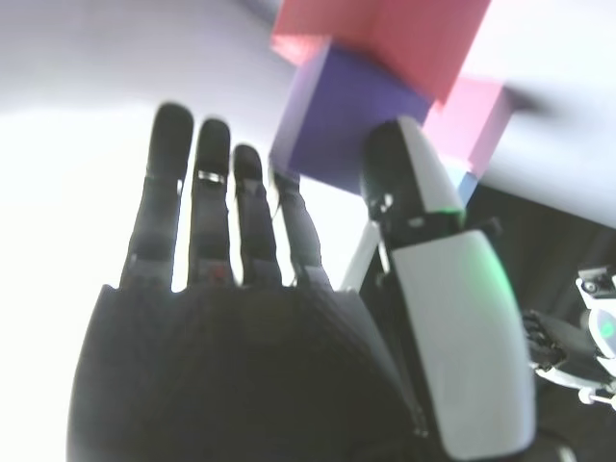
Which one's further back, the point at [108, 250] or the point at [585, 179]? the point at [585, 179]
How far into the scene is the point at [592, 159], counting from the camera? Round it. ~0.32 meters
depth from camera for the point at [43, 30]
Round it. ~0.18 meters
